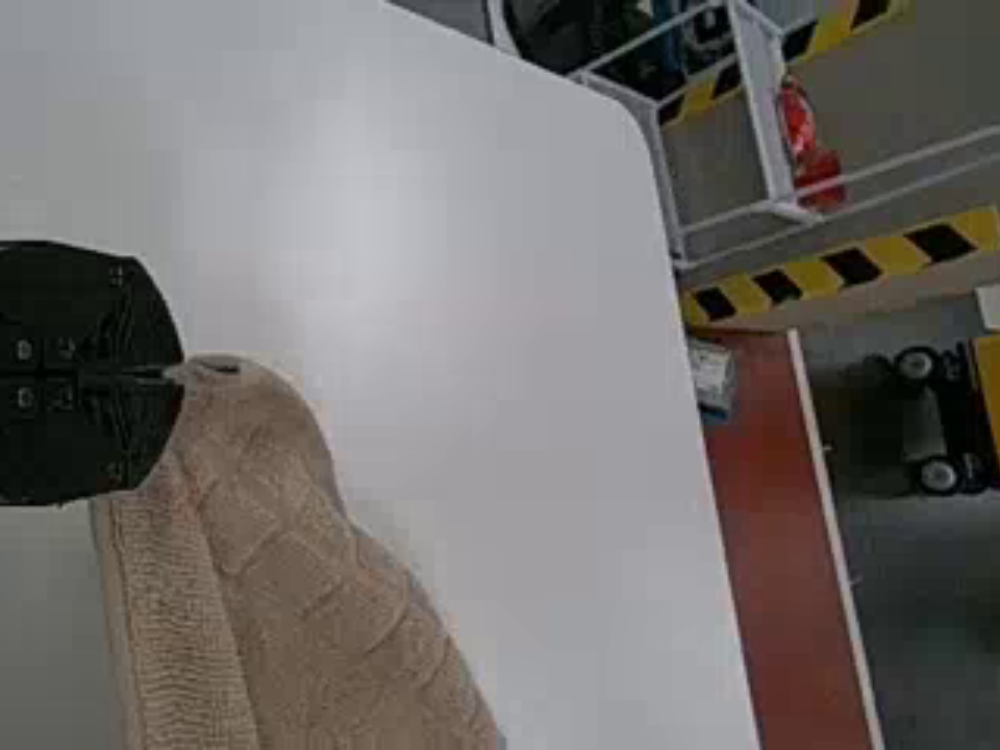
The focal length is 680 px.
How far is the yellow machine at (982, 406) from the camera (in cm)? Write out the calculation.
True size ≈ 71.5 cm
Edge pixels: (982, 339), (982, 489)
Size in the image = 489 − 339 = 150 px
Depth = focal length × true size ÷ size in the image = 680 × 71.5 ÷ 150 = 324.1 cm
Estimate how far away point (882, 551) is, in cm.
287.4
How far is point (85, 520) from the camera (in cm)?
22.9
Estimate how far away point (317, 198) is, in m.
0.316
